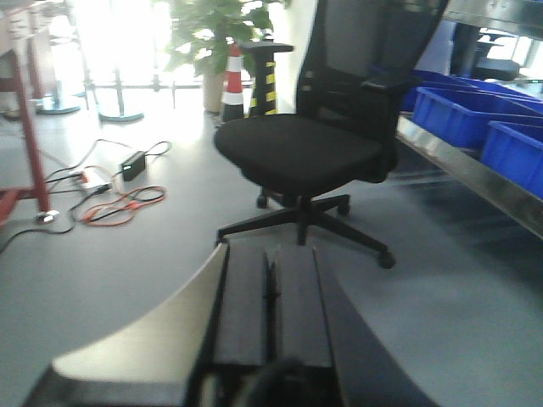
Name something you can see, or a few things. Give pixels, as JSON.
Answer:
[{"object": "traffic cone", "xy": [233, 80]}, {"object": "red-framed table", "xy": [25, 127]}]

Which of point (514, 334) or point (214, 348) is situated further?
point (514, 334)

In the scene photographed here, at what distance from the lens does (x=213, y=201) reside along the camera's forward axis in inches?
76.95

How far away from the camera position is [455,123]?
5.167 ft

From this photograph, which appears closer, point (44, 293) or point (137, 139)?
point (44, 293)

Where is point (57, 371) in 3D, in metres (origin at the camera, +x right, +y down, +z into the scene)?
(-0.030, 0.027, 0.061)

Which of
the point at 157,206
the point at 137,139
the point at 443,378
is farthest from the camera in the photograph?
the point at 137,139

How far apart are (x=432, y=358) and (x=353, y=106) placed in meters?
0.882

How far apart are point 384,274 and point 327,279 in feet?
4.837

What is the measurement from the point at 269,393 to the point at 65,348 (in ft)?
4.358

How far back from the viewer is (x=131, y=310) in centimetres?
129.8

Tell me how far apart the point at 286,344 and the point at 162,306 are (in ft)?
0.088

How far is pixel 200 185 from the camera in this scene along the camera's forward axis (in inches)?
82.09

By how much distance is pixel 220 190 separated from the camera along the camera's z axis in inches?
80.83

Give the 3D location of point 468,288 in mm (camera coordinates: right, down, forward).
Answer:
(702, 355, 1435)

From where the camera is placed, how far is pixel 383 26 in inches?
58.88

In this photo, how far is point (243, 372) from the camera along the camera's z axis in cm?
7.3

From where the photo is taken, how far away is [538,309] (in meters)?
1.178
